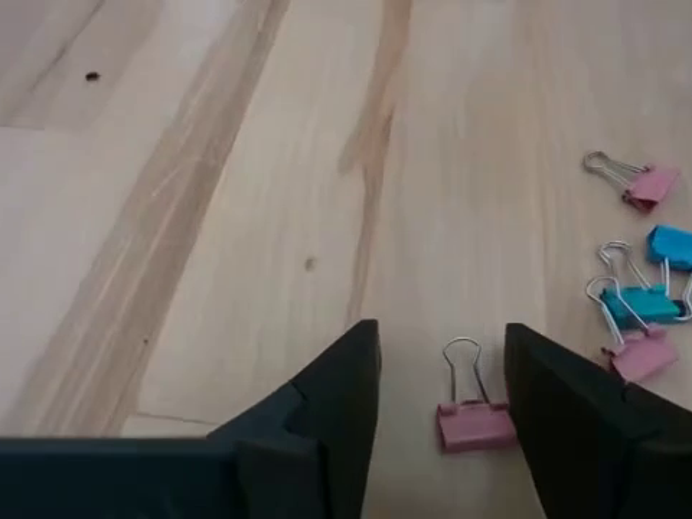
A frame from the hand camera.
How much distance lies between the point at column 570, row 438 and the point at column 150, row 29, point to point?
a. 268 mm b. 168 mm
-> b
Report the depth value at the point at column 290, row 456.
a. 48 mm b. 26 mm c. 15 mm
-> a
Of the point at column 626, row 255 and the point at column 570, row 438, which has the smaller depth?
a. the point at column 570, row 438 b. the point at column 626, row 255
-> a
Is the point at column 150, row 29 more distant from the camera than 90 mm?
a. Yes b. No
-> a
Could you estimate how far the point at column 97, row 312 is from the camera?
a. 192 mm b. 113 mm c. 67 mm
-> b
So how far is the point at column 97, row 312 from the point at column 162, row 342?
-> 18 mm
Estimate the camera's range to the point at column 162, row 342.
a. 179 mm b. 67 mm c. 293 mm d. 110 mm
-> d
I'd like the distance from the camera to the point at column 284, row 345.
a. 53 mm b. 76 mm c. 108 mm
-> c
